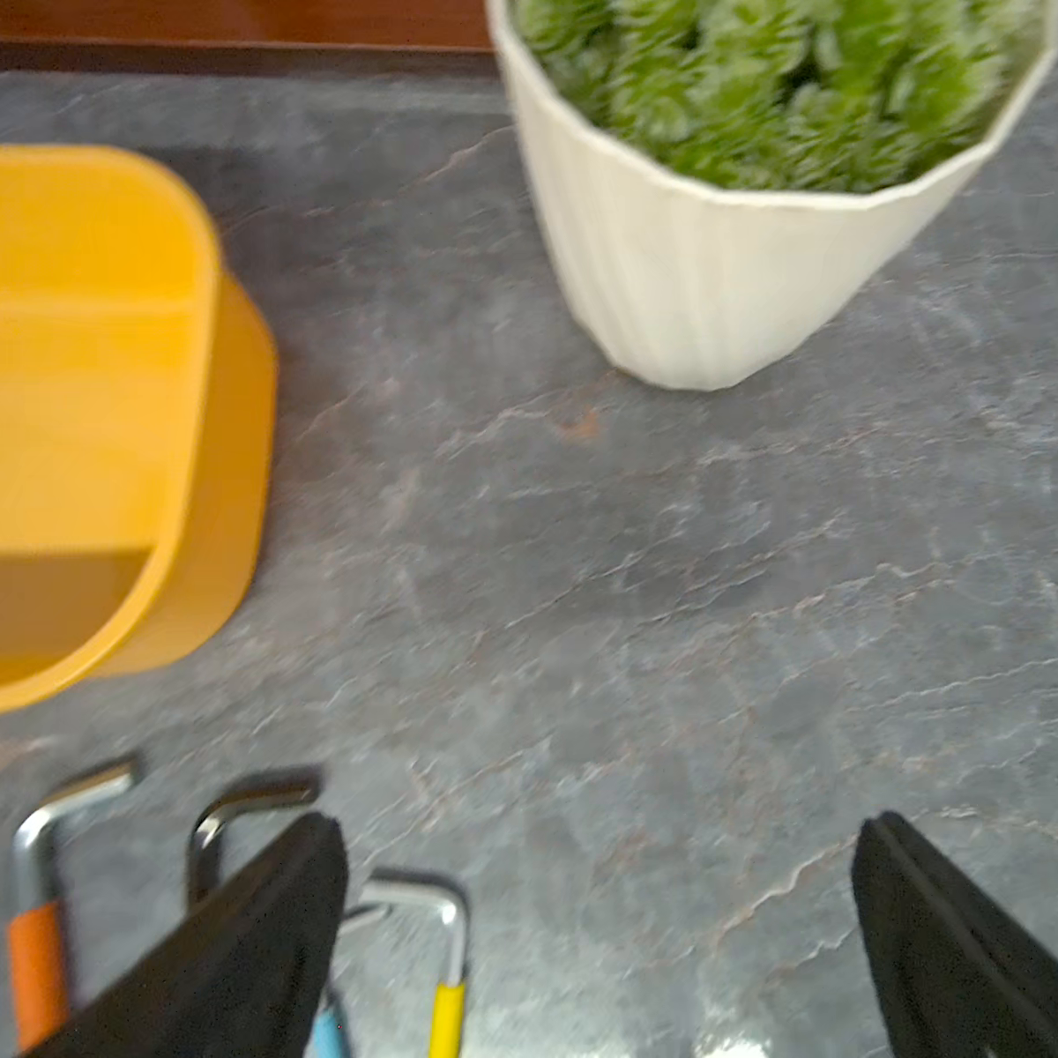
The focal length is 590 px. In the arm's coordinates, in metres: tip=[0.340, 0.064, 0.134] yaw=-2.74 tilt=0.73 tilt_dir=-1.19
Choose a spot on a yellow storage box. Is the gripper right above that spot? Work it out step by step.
Yellow storage box: pixel (10, 361)
Going straight down, the gripper lands at: (587, 763)
Gap right in the picture ~ -0.236 m
Gap up in the picture ~ 0.141 m
Picture right, in the arm's axes = (cos(yaw), sin(yaw)) = (cos(-2.74), sin(-2.74)) = (-0.920, -0.391)
Picture up, in the arm's axes = (-sin(yaw), cos(yaw)) = (0.391, -0.920)
Move = gap right * picture right + gap up * picture up = -0.236 * (-0.920, -0.391) + 0.141 * (0.391, -0.920) = (0.272, -0.037) m
New position = tip + move = (0.340, 0.064) + (0.272, -0.037) = (0.612, 0.027) m
Length of the move = sqrt(0.272**2 + (-0.037)**2) = 0.275 m
Lined up (within 0.02 m)? 0.275 >= 0.02, so no
